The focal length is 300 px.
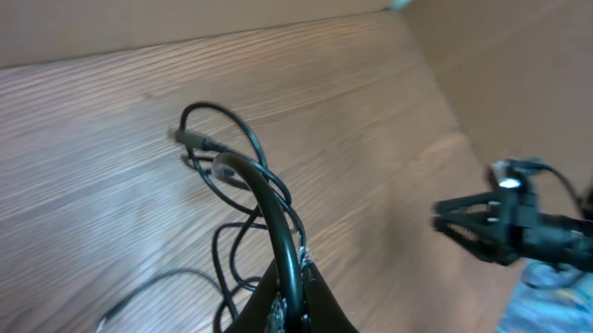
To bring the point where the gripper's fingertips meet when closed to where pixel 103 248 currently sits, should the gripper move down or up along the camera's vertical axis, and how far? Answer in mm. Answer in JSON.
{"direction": "down", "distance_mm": 61}

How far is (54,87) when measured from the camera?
364mm

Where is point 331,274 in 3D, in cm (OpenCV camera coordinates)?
(5.5, 17.8, 49.6)

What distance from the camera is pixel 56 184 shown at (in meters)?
0.338

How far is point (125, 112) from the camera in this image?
1.309ft

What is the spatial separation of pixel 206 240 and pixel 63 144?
205 millimetres

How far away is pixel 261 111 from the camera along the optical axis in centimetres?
51.4

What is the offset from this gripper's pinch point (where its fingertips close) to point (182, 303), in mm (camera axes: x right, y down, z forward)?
(-142, 136, 275)

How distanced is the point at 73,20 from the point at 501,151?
0.942 metres

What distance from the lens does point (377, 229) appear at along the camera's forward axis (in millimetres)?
578

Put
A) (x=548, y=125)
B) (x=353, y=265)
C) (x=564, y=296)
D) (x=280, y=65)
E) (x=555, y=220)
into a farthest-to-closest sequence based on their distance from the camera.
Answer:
(x=564, y=296)
(x=548, y=125)
(x=280, y=65)
(x=353, y=265)
(x=555, y=220)

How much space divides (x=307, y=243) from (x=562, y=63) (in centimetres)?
68.7

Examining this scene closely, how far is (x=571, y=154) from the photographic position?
70.5cm

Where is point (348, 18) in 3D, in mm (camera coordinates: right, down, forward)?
(124, -360, 725)

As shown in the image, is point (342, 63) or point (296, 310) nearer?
point (296, 310)

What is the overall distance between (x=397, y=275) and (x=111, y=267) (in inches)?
18.68

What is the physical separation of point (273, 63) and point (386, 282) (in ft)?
1.499

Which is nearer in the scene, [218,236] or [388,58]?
[218,236]

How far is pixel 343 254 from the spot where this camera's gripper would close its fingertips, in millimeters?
447

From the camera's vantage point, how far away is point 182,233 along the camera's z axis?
0.394 meters

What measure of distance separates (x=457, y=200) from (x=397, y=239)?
244mm

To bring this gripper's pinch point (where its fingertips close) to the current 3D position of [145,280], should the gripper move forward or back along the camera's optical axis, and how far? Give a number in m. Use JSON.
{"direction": "forward", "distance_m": 0.262}

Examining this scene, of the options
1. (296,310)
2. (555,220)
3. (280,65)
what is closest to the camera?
(296,310)

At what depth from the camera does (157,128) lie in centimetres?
41.6

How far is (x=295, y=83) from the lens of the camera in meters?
0.573

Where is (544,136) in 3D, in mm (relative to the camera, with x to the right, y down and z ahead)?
(603, -74, 728)

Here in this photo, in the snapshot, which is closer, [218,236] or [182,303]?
[182,303]
